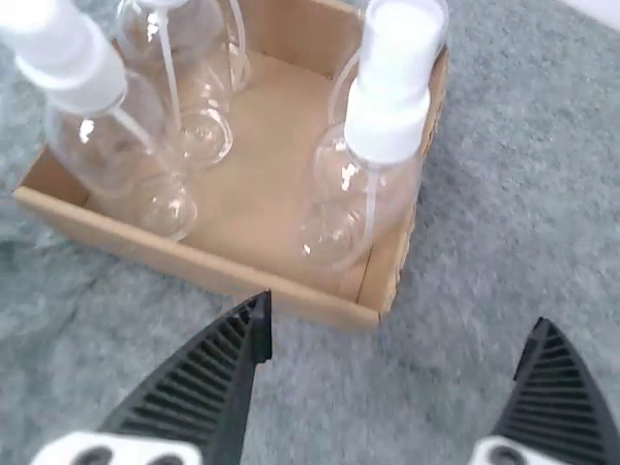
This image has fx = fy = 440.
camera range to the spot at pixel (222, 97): 10.2 inches
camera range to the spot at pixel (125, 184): 6.6 inches
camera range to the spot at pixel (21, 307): 8.1 inches
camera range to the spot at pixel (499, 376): 8.9 inches
